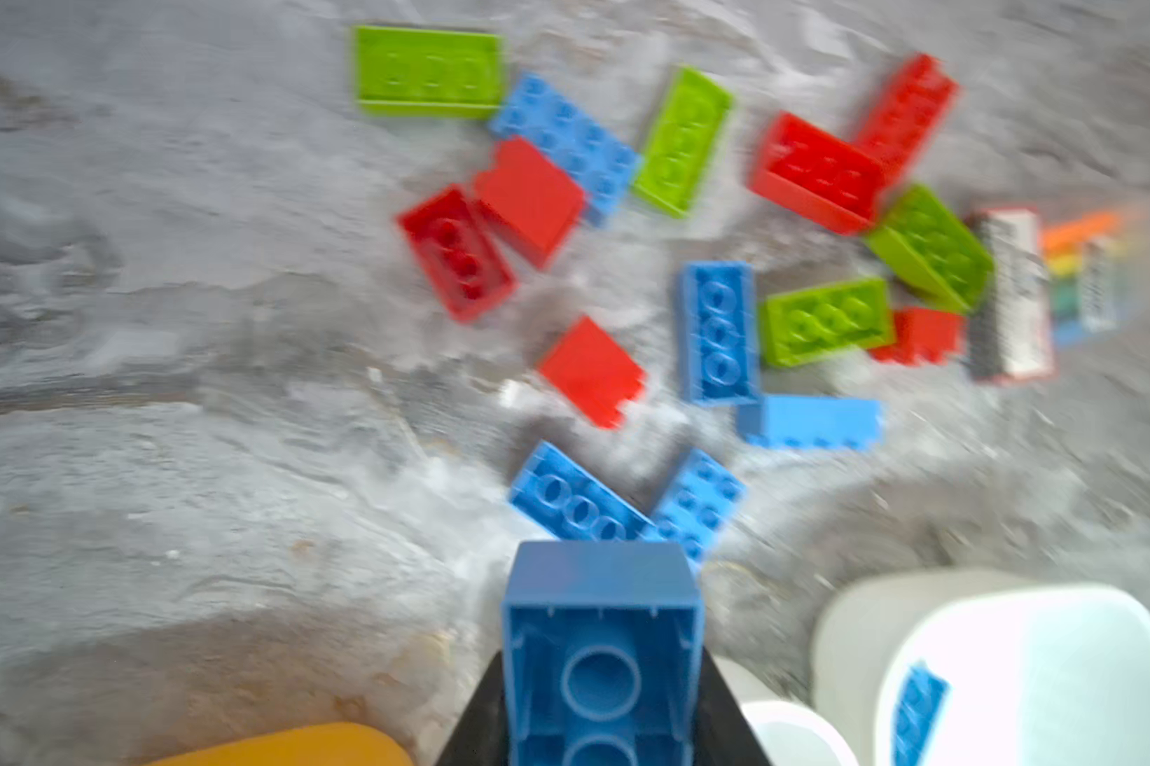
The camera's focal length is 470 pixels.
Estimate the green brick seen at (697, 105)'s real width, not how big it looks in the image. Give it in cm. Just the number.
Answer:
3.3
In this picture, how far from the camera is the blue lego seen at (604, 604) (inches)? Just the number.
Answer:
2.9
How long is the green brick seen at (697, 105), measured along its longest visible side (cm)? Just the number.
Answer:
6.7
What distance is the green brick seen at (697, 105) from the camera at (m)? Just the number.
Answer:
0.237
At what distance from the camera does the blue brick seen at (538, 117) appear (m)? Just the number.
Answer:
0.214
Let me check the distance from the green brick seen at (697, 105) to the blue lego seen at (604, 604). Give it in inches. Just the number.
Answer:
9.5
